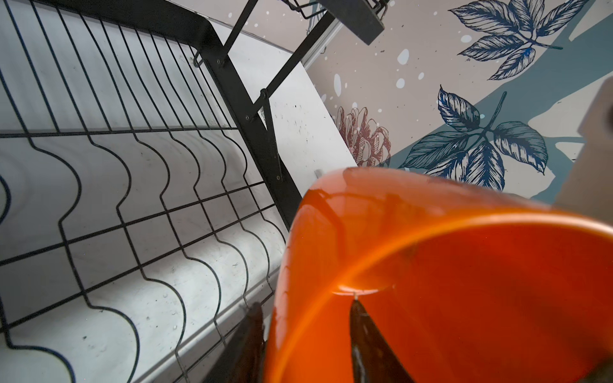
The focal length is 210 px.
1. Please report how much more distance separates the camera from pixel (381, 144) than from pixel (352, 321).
57.6 centimeters
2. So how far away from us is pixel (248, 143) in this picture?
32.9 centimeters
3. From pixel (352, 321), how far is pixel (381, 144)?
63.9 centimeters
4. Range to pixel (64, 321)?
15.5 centimeters
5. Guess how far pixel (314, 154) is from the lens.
50.7 centimeters
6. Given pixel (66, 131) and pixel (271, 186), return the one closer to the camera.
pixel (66, 131)
